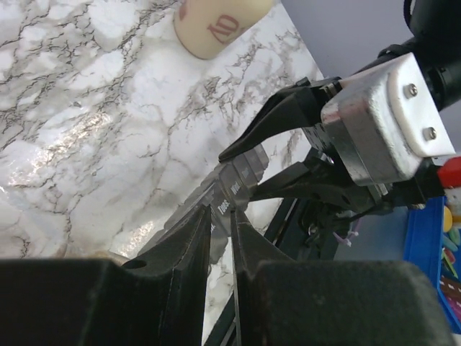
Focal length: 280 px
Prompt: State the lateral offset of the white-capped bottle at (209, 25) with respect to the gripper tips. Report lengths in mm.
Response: 21 millimetres to the left

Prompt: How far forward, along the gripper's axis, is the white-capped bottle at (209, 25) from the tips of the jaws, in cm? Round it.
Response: approximately 27 centimetres

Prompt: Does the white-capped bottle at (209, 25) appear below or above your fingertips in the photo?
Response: above

